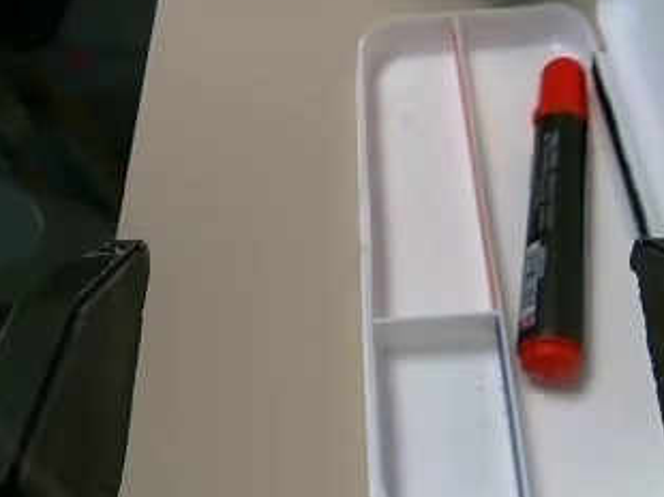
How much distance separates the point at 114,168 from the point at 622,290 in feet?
4.02

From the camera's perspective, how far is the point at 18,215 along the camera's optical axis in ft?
1.56

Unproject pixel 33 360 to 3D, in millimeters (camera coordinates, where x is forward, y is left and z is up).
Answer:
(88, 31, -12)

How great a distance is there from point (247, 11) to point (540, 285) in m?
0.19

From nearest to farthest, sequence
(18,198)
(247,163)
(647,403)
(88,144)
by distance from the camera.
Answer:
1. (647,403)
2. (247,163)
3. (18,198)
4. (88,144)

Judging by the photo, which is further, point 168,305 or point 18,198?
point 18,198

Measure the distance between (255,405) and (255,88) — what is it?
0.14 meters

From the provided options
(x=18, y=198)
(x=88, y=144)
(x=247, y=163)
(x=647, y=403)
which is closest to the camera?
(x=647, y=403)

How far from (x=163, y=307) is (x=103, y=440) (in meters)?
0.17

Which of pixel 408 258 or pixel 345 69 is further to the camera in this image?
pixel 345 69

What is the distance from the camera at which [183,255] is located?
0.28 metres

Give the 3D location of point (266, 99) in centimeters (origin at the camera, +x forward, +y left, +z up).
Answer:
(32.5, 2.5, 5.8)

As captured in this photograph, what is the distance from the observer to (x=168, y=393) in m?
0.25

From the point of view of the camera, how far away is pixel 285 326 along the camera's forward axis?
10.25 inches

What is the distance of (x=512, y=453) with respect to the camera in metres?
0.23

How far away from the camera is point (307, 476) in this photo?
0.23 meters

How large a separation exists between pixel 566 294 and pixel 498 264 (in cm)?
2.9

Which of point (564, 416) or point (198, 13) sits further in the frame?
point (198, 13)

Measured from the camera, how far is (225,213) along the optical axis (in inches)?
11.48

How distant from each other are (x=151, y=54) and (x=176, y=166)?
68 millimetres

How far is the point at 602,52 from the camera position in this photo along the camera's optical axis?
1.008ft

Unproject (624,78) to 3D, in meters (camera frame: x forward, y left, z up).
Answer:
(0.298, -0.104, 0.061)

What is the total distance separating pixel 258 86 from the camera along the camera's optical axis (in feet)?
1.08
